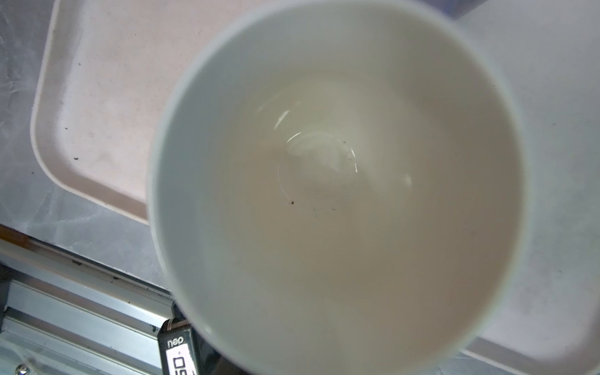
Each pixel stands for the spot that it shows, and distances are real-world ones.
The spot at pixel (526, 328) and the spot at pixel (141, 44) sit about 0.302 m from each other.
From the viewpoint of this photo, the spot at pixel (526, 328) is 0.160 m away.
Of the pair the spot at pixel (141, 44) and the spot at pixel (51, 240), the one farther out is the spot at pixel (51, 240).
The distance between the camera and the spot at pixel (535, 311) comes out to 0.158 m.
